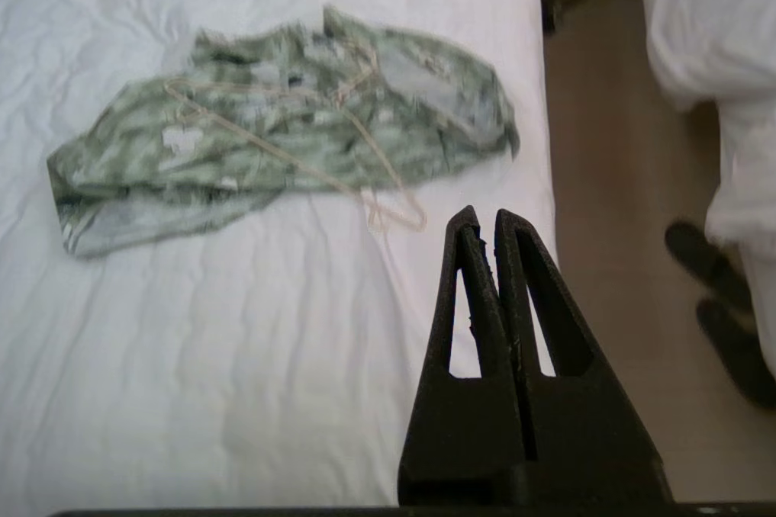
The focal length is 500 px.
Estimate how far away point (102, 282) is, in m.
0.584
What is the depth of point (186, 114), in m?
0.642
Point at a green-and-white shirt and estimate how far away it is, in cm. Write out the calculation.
Pixel: (270, 136)
Edges: (48, 167), (492, 68)
Apparent size = √((492 - 48)² + (167 - 68)²) = 455 px
Actual size ≈ 57.9 cm
Distance from the camera = focal length × actual size / apparent size = 500 × 57.9 / 455 = 63.6 cm
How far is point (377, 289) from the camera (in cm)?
58.5
